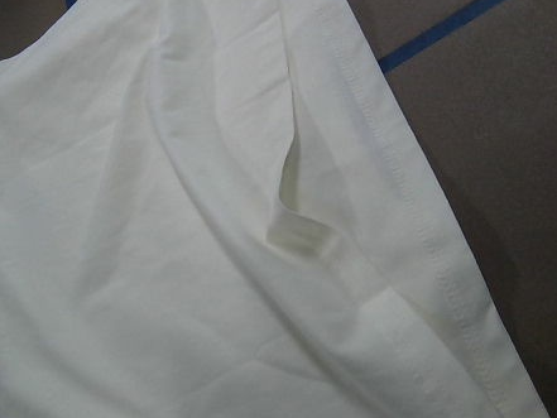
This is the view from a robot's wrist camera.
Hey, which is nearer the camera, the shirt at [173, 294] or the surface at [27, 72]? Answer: The shirt at [173, 294].
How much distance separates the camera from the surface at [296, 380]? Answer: 0.311 m.
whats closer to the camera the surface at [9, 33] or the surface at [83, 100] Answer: The surface at [83, 100].
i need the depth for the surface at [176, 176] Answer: 0.390 m.
